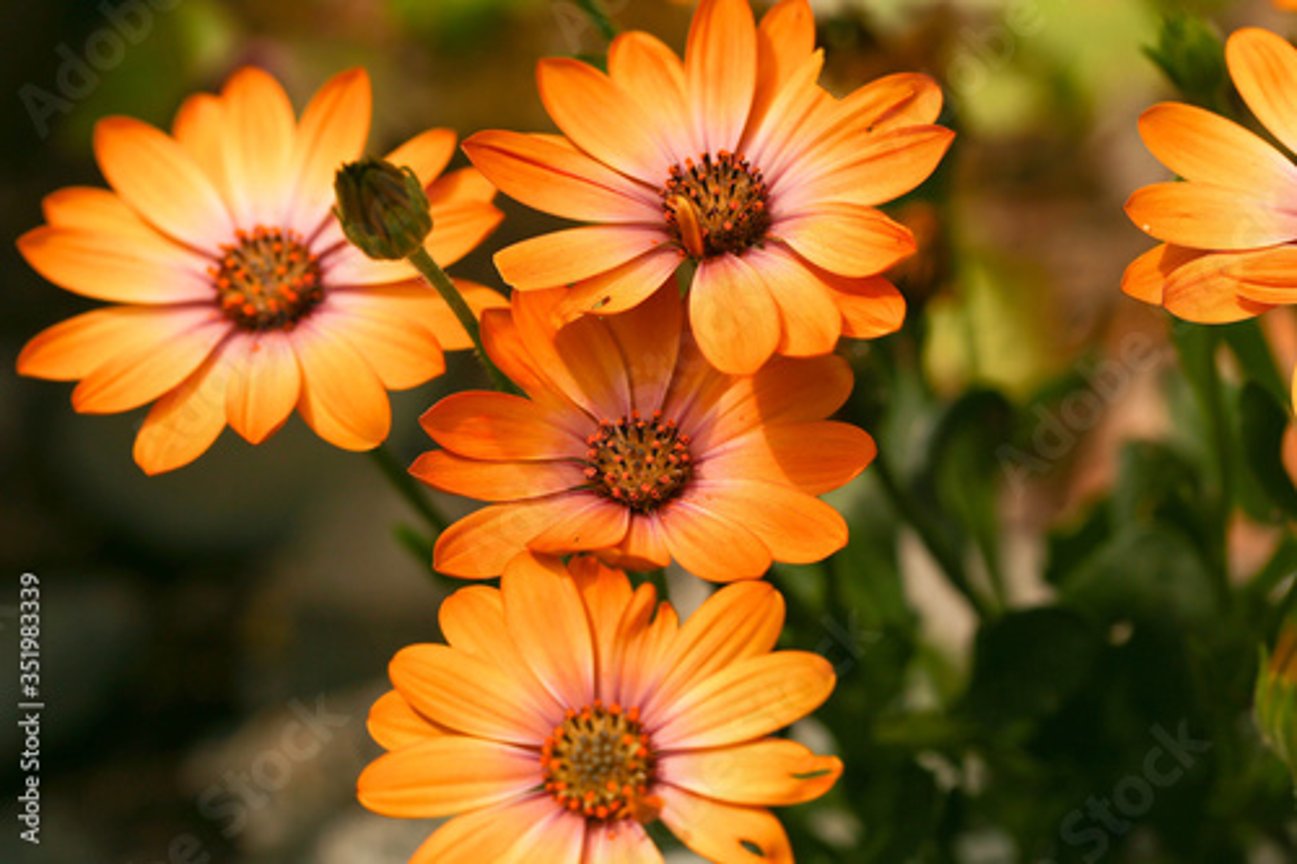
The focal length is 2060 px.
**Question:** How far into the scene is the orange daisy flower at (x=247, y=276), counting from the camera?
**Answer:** 26.7 centimeters

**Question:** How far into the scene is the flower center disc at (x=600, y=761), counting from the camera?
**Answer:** 23.3 centimeters

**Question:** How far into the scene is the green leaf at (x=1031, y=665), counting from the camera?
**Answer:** 28.2 centimeters

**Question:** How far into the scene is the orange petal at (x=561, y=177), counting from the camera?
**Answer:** 24.3 centimeters

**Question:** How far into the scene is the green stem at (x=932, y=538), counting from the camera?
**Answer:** 28.8 centimeters

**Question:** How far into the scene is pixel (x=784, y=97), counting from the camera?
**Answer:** 24.7 centimeters

